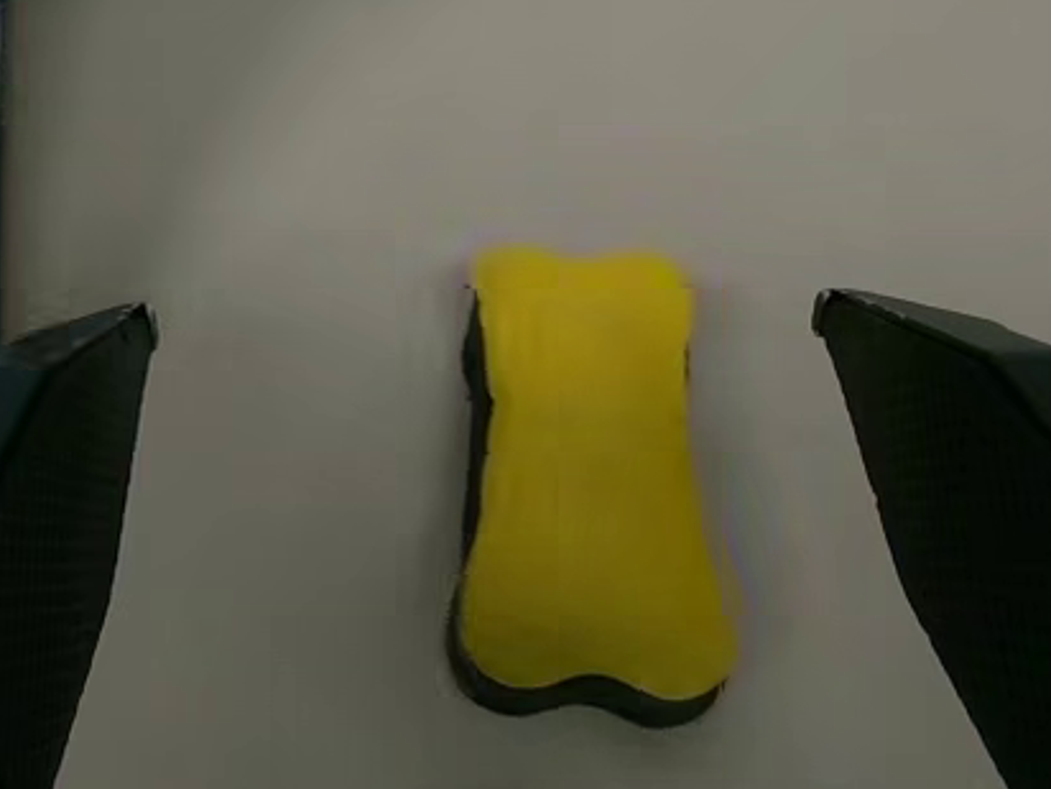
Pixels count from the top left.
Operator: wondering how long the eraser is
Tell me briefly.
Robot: Probably 6.8 centimeters.
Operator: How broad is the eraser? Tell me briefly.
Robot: Close to 3.4 centimeters.
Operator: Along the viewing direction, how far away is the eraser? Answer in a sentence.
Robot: The camera is 14.8 centimeters from the eraser.
